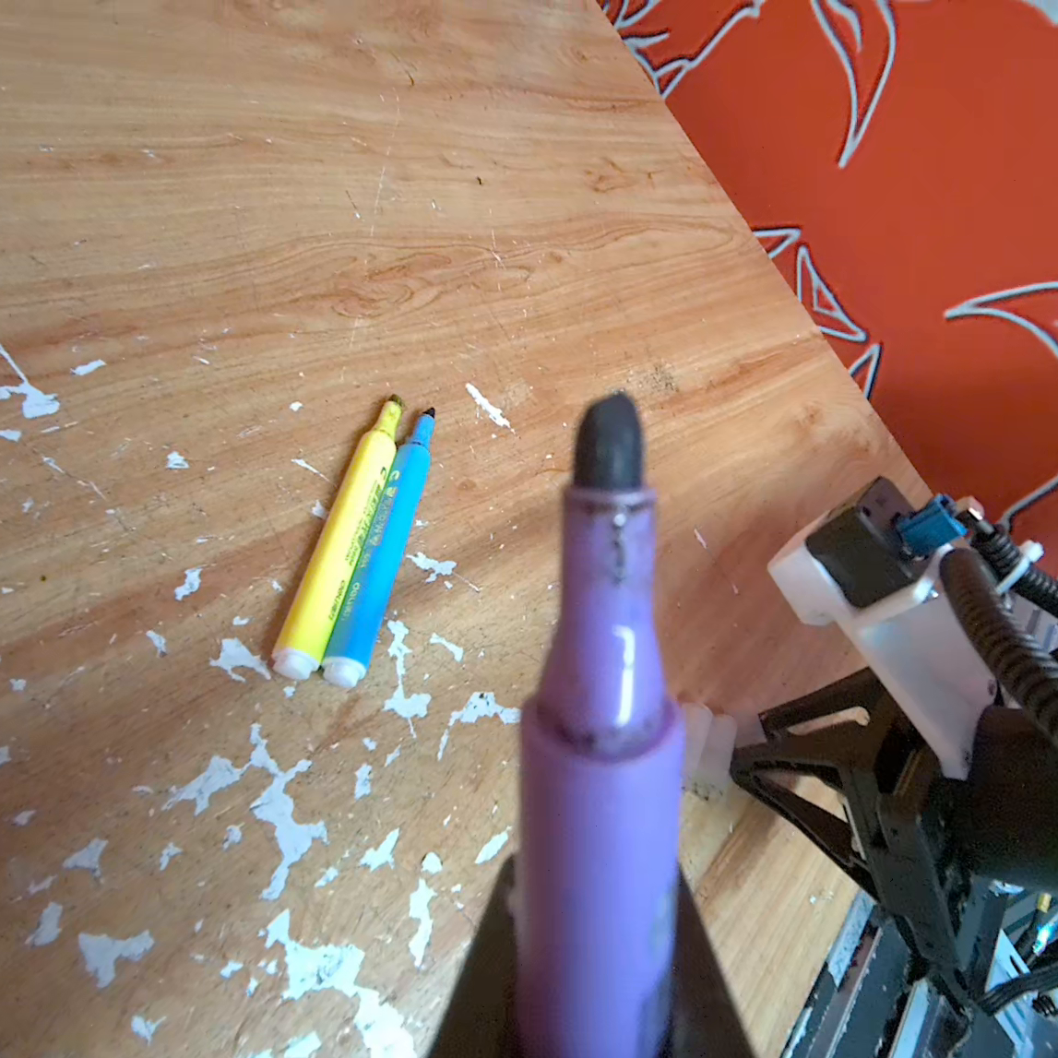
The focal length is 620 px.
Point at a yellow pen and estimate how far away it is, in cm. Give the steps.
Position in the image: (336, 559)
Edges: (288, 677), (400, 398)
Size in pixels = sqrt((400 - 288)**2 + (677 - 398)**2) = 301 px
Real size ~ 12.2 cm
Depth = focal length * real size / size in pixels = 620 * 12.2 / 301 = 25.1 cm
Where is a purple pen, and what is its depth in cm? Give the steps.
Position in the image: (600, 878)
Edges: (521, 745), (684, 751)
Size in pixels = sqrt((684 - 521)**2 + (751 - 745)**2) = 163 px
Real size ~ 1.4 cm
Depth = focal length * real size / size in pixels = 620 * 1.4 / 163 = 5.3 cm
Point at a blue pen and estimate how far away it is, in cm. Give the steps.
Position in the image: (391, 528)
Edges: (337, 686), (434, 411)
Size in pixels = sqrt((434 - 337)**2 + (686 - 411)**2) = 292 px
Real size ~ 12.2 cm
Depth = focal length * real size / size in pixels = 620 * 12.2 / 292 = 25.9 cm
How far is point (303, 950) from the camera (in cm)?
18.9
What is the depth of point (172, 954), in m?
0.173
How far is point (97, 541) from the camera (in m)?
0.203
